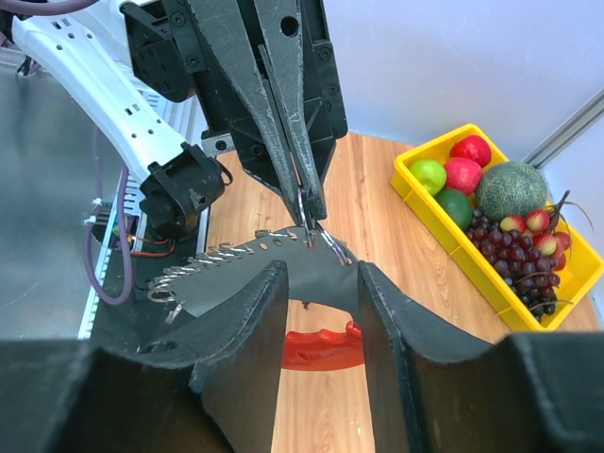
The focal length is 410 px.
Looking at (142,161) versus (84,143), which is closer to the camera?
(142,161)

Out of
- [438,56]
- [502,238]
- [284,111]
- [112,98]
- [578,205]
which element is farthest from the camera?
[578,205]

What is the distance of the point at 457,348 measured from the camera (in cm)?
7.0

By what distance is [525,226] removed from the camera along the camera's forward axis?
2.160 feet

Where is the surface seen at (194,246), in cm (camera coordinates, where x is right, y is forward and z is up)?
(-14.8, 57.4, -2.8)

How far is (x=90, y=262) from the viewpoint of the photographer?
0.524 meters

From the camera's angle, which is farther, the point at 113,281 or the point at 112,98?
the point at 113,281

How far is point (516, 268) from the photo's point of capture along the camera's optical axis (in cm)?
61.6

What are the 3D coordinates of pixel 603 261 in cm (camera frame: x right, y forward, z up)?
(55.0, 70.0, -6.5)

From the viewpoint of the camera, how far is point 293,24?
0.560 feet

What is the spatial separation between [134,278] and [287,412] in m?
0.256

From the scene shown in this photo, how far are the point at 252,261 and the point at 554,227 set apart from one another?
2.209ft

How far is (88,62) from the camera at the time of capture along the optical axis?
434 millimetres

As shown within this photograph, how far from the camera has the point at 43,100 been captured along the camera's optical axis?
2.086 ft

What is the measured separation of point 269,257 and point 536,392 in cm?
14.0

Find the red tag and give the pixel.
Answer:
[322,348]

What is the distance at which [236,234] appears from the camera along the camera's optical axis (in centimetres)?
60.7

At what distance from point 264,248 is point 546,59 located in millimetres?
773
